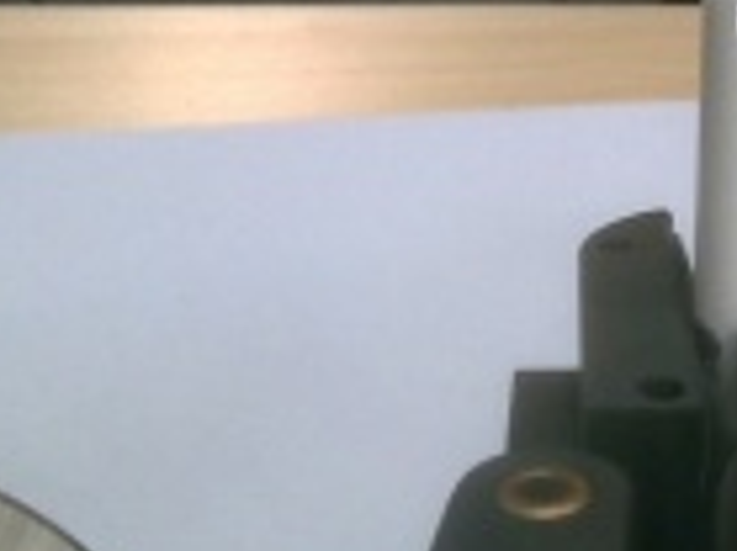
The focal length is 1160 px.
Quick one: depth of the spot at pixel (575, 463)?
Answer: Somewhere near 7.4 centimetres.
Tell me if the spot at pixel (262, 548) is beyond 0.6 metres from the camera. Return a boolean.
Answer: false
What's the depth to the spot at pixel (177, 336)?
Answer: Around 33.8 centimetres.
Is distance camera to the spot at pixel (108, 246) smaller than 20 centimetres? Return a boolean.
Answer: false
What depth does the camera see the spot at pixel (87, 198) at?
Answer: The depth is 37.1 centimetres.
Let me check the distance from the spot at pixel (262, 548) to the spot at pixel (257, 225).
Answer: The distance is about 11.6 centimetres.
